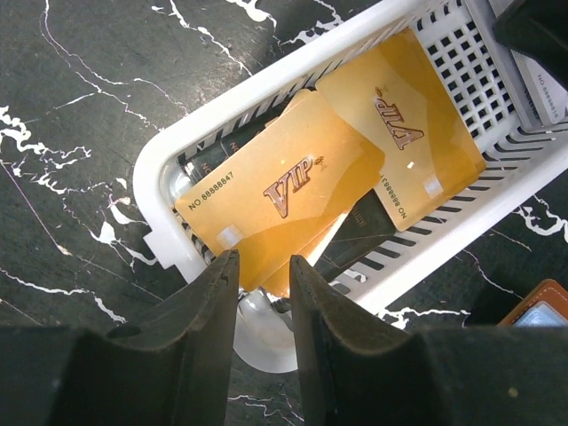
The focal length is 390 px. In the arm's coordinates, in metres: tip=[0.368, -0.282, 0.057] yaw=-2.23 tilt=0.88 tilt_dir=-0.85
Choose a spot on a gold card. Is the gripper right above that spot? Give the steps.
Gold card: at (272, 197)
Where the gripper would land: (250, 255)
Gap right in the picture ≈ 0.010 m
Gap up in the picture ≈ 0.026 m
Picture right, in the arm's axes = (cos(yaw), sin(yaw)) = (cos(-2.23), sin(-2.23)) = (-0.612, -0.790)
Picture up, in the arm's axes = (-sin(yaw), cos(yaw)) = (0.790, -0.612)
Move = gap right × picture right + gap up × picture up = 0.010 × (-0.612, -0.790) + 0.026 × (0.790, -0.612) = (0.014, -0.024) m
Target = tip + move = (0.368, -0.282) + (0.014, -0.024) = (0.382, -0.306) m
Distance to move = √(0.014² + (-0.024)²) = 0.028 m
Lined up (within 0.02 m)? 0.028 ≥ 0.02, so no
